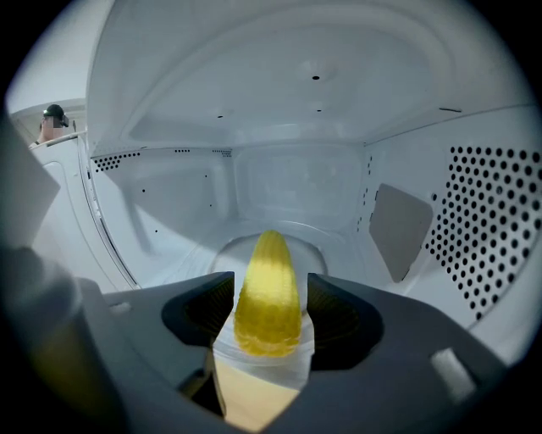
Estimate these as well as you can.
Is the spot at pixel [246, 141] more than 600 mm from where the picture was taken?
Nope.

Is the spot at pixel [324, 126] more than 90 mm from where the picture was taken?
Yep.

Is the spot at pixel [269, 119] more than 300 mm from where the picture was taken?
Nope.

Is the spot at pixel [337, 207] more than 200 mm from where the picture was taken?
Yep.

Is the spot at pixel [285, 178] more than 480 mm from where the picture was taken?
Nope.

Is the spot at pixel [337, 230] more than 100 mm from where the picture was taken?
Yep.

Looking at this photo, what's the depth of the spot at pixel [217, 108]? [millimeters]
108 mm.

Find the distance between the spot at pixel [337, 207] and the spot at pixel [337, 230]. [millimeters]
46 mm.

